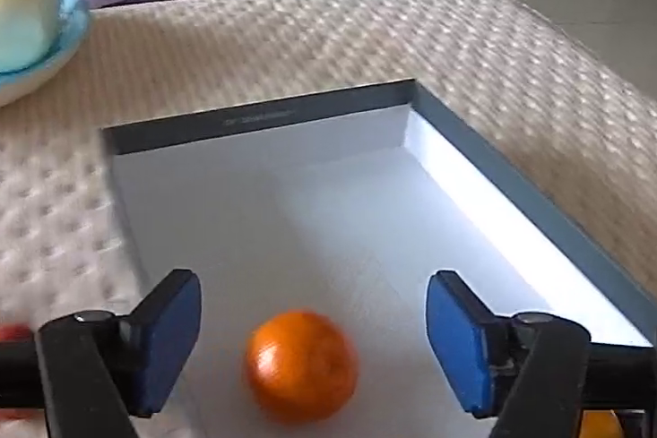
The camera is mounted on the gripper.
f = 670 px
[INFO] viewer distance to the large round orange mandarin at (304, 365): 21 cm.
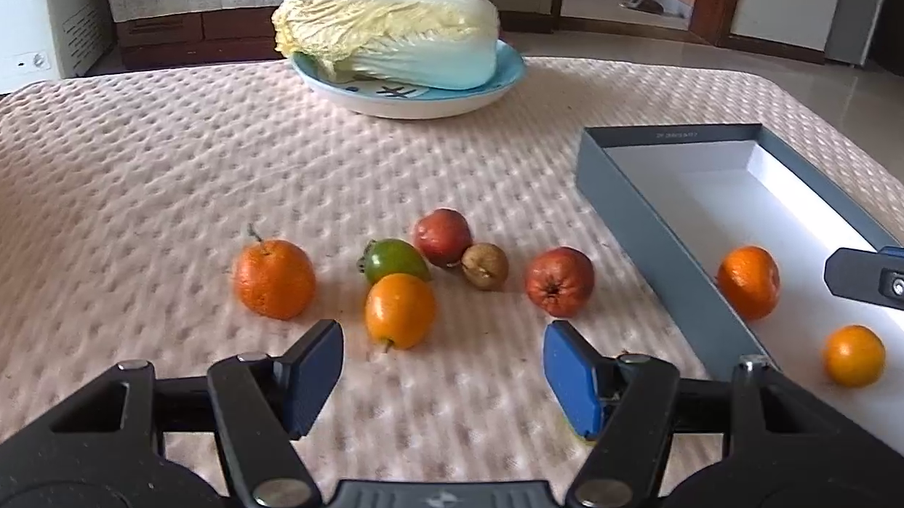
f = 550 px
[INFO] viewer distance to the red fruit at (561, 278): 25 cm.
